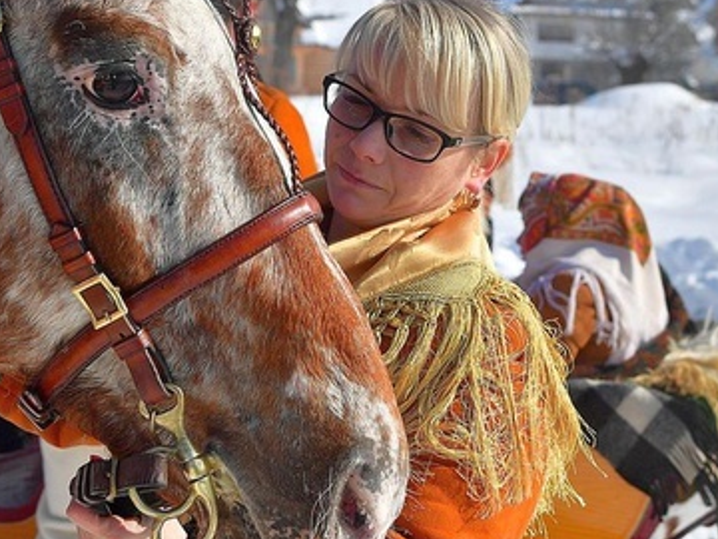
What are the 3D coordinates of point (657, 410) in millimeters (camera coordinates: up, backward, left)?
(-324, -2793, -690)

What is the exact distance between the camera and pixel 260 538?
1.34 m

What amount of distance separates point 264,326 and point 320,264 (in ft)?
0.35

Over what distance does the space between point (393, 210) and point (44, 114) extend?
806mm

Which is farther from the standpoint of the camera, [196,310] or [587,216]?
[587,216]

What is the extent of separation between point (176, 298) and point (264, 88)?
1.89m

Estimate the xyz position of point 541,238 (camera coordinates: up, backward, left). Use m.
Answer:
(0.09, -3.32, -0.51)

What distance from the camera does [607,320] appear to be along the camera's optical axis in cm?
312

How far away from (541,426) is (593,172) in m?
11.4

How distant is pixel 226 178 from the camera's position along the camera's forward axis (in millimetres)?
1345

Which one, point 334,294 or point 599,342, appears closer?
point 334,294

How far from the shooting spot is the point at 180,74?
4.41ft

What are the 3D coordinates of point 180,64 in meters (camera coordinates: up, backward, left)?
(0.23, -1.35, 0.20)

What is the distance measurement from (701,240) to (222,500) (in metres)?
8.64

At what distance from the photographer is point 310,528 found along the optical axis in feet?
4.29

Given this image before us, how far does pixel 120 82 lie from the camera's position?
132cm

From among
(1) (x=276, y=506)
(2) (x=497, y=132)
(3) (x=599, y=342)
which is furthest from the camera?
(3) (x=599, y=342)

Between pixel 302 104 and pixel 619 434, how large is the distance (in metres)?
11.8

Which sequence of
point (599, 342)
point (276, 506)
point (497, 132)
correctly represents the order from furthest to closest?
point (599, 342) > point (497, 132) > point (276, 506)

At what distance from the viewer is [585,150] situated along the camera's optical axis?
14222 millimetres

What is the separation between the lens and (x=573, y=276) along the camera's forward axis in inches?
121

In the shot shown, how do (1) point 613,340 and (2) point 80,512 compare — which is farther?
(1) point 613,340

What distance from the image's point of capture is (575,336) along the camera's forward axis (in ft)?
10.2
